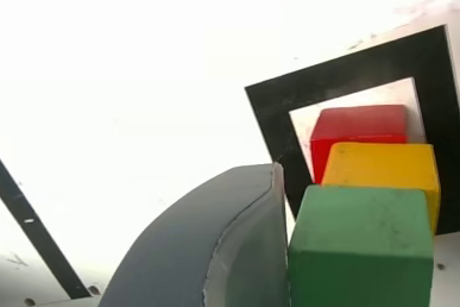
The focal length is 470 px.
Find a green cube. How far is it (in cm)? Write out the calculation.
Position in the image: (359, 268)
Edge pixels: (289, 264), (432, 276)
Apparent span = √((432 - 289)² + (276 - 264)²) = 144 px
Actual span ≈ 3.6 cm
Depth = focal length × actual span / apparent span = 470 × 3.6 / 144 = 11.8 cm
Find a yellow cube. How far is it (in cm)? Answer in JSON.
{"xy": [372, 164], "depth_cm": 17.5}
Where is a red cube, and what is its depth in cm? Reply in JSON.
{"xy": [378, 123], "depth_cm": 20.4}
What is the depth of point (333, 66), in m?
0.219
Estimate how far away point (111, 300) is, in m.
0.080
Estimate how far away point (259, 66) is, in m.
0.227
